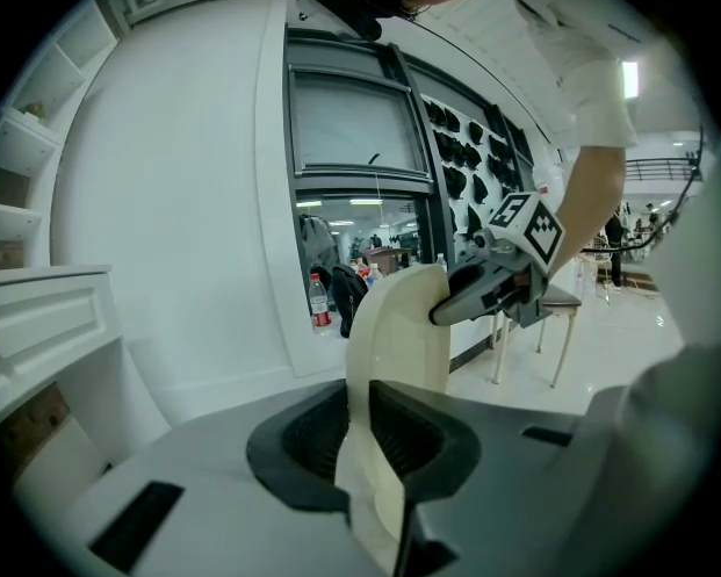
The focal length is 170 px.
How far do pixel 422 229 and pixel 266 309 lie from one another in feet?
3.551

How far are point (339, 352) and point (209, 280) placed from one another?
46.0cm

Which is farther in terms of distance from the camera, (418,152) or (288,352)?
(418,152)

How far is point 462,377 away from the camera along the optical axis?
760 mm

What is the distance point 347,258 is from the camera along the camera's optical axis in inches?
39.13

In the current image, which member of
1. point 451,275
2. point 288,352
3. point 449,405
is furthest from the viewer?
point 288,352

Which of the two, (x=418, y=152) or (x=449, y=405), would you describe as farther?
(x=418, y=152)

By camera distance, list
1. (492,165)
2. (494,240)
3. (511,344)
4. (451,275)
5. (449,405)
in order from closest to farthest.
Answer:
1. (449,405)
2. (494,240)
3. (451,275)
4. (511,344)
5. (492,165)

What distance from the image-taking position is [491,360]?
32.82 inches

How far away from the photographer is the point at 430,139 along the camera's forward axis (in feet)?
3.027

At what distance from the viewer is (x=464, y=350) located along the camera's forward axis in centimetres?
83.7

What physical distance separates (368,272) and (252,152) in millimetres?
687

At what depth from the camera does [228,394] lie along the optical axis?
0.435 metres

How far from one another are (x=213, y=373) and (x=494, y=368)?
1.251 m

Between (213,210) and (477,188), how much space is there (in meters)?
1.789

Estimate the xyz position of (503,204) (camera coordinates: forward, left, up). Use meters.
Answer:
(0.183, -0.189, 0.111)

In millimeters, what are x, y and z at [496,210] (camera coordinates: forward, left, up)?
(195, -186, 107)

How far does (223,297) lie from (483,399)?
1.052 meters

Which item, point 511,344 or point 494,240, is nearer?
point 494,240

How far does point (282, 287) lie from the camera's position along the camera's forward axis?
47.7 cm

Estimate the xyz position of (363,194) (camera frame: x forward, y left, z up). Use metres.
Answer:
(0.912, -0.022, 0.527)

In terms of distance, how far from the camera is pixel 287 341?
0.495 metres

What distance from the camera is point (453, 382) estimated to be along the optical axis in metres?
0.743
